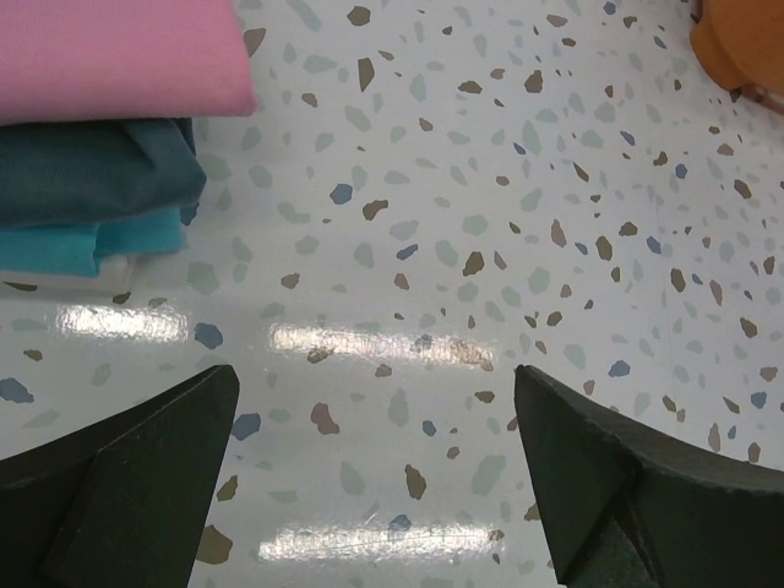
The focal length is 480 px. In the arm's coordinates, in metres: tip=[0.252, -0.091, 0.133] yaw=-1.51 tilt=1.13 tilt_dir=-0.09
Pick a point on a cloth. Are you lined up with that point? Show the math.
Cloth: at (80, 60)
Where the gripper would land if lowered vertically: (314, 398)
Offset right in the picture ≈ -0.099 m
Offset up in the picture ≈ 0.102 m
Picture right, in the arm's axes = (cos(yaw), sin(yaw)) = (cos(-1.51), sin(-1.51)) = (0.061, -0.998)
Picture up, in the arm's axes = (-sin(yaw), cos(yaw)) = (0.998, 0.061)
Move = offset right * picture right + offset up * picture up = -0.099 * (0.061, -0.998) + 0.102 * (0.998, 0.061) = (0.096, 0.105) m
Goal = tip + move = (0.252, -0.091) + (0.096, 0.105) = (0.348, 0.014) m
Distance to move = sqrt(0.096^2 + 0.105^2) = 0.142 m
Lined up (within 0.02 m)? 0.142 >= 0.02, so no
